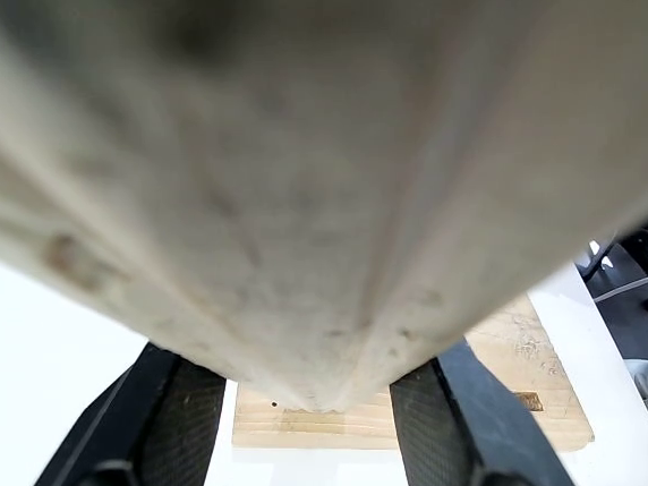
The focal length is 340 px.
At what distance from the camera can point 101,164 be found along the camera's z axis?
0.111 feet

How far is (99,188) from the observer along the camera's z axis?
0.036 metres

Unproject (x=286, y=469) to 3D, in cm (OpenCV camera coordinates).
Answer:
(-2.2, 13.4, 19.0)

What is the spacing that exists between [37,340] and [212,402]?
20.7 cm

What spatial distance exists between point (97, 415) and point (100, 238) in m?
0.034

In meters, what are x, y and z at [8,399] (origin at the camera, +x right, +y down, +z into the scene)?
(-0.180, 0.089, 0.182)

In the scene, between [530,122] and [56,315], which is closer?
[530,122]

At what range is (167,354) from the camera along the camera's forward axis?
6.4cm

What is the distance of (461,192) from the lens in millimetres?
36

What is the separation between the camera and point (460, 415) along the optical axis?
0.053 metres

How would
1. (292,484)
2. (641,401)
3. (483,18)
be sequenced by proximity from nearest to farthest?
(483,18) → (292,484) → (641,401)

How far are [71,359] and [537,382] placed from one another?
27.9cm

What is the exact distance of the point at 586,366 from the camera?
300 mm

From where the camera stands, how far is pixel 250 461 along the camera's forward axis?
0.619 ft

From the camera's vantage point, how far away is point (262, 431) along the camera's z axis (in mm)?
159

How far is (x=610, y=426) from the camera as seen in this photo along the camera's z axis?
0.870 feet

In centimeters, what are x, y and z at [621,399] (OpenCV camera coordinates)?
(25.3, 13.3, 28.6)

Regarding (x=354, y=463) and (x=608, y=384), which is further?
(x=608, y=384)

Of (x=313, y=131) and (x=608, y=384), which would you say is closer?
(x=313, y=131)

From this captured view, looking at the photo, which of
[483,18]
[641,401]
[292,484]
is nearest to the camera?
[483,18]
